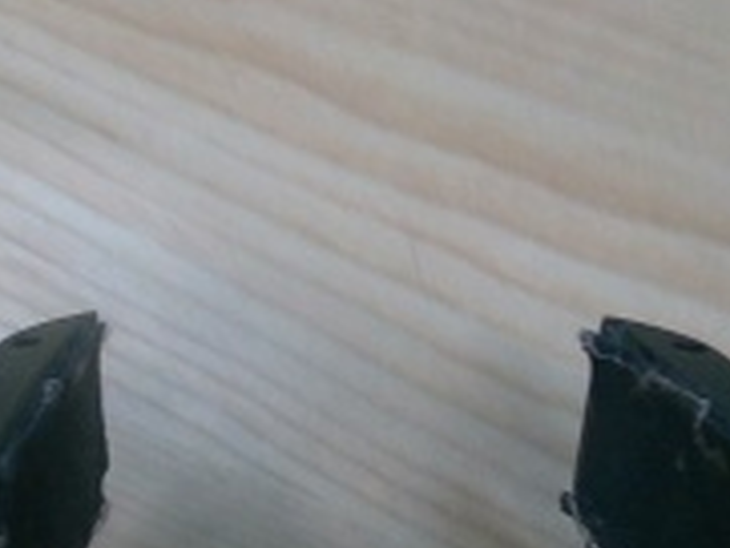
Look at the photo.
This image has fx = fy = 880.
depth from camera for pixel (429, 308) 0.139 metres
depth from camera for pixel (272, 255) 0.142 metres
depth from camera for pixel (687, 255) 0.150 metres
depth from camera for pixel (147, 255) 0.139 metres
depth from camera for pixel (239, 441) 0.122 metres
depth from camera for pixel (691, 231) 0.152 metres
